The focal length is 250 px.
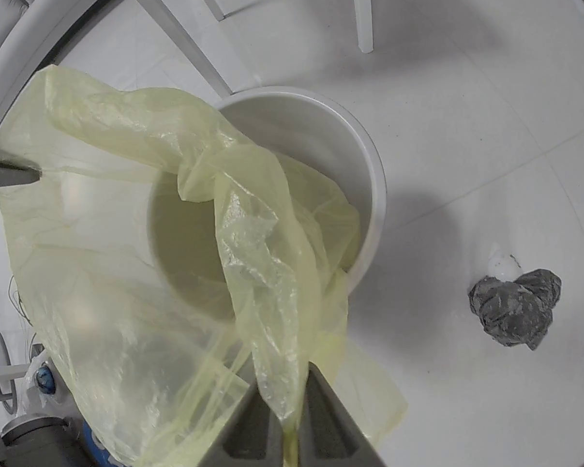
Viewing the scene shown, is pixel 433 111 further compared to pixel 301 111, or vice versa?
pixel 433 111

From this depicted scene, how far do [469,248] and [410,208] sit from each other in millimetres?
118

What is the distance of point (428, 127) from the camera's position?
1.331 ft

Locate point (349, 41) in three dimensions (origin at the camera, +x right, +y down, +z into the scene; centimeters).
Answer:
(13.4, -43.7, 48.1)

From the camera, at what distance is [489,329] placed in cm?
25.4

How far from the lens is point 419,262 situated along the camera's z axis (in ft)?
1.24

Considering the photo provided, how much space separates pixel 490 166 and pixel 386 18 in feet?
1.41

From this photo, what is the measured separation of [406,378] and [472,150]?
40.6 cm

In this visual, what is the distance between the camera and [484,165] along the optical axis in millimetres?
368

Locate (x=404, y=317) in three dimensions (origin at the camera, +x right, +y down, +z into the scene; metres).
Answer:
(0.181, 0.134, 0.371)

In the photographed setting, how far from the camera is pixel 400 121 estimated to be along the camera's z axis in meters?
0.42

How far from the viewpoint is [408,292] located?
0.38 metres

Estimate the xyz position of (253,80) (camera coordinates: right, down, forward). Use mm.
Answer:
(-90, -362, 532)

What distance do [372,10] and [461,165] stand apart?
45.6cm

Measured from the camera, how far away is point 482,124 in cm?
37.7

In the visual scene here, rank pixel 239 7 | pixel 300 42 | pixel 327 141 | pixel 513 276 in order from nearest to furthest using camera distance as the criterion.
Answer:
pixel 327 141 → pixel 513 276 → pixel 300 42 → pixel 239 7

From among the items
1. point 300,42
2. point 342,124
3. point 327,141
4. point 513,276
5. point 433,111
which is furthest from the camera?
point 300,42

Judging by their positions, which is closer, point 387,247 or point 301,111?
point 301,111

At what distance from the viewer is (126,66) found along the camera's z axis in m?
0.73

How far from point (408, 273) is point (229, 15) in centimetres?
87.3

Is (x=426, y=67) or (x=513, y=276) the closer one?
(x=513, y=276)

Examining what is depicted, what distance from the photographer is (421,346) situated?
0.35m

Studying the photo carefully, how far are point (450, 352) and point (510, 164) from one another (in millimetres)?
343
